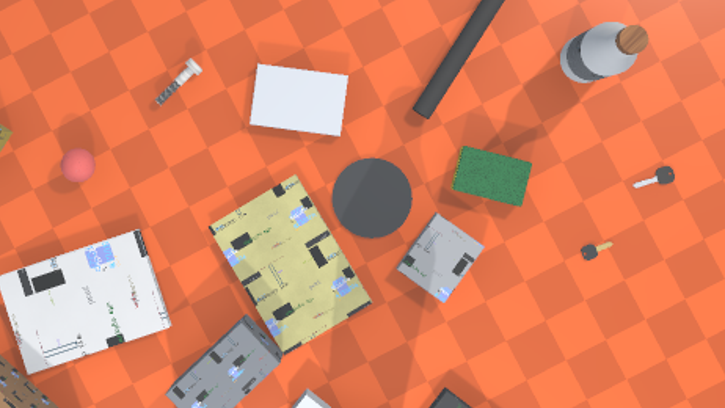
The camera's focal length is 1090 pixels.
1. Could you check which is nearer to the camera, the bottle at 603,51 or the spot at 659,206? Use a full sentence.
Of the bottle at 603,51 and the spot at 659,206, the lower depth value goes to the bottle at 603,51.
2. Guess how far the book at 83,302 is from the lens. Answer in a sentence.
The distance from the camera to the book at 83,302 comes out to 4.4 ft.
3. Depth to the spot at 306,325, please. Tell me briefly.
The spot at 306,325 is at a depth of 4.5 ft.
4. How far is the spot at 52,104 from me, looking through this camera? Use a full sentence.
The camera is separated from the spot at 52,104 by 4.5 ft.
